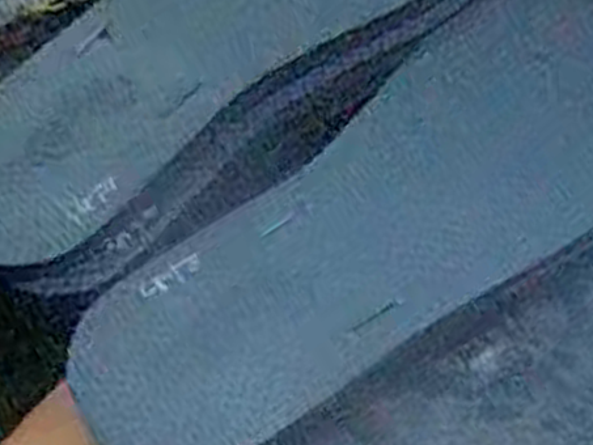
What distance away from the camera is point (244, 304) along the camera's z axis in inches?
14.47

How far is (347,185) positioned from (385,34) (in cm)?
7.1

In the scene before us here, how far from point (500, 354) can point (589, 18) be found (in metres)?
0.159

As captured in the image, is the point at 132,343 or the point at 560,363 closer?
the point at 132,343

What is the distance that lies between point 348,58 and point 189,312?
12.5cm

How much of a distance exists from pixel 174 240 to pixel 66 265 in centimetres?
3.9

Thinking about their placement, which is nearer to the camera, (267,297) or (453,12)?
(267,297)

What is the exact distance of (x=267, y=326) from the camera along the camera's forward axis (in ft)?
1.194

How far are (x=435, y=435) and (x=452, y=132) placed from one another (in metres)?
0.121

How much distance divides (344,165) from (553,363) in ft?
0.368

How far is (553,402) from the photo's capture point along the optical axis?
15.31 inches

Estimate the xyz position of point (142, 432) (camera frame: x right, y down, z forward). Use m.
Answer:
(-0.050, 0.069, 0.341)

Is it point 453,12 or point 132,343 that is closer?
point 132,343

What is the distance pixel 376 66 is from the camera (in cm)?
41.7

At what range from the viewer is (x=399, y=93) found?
0.413 metres

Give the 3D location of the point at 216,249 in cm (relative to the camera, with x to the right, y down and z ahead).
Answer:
(-2.9, 1.0, 38.0)

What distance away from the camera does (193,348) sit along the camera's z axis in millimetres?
360

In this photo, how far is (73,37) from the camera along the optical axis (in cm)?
41.7

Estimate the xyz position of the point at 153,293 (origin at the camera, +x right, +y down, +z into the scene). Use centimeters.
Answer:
(-5.0, 2.5, 36.8)

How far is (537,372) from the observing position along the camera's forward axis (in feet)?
1.290

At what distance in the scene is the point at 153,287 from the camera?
0.369 m
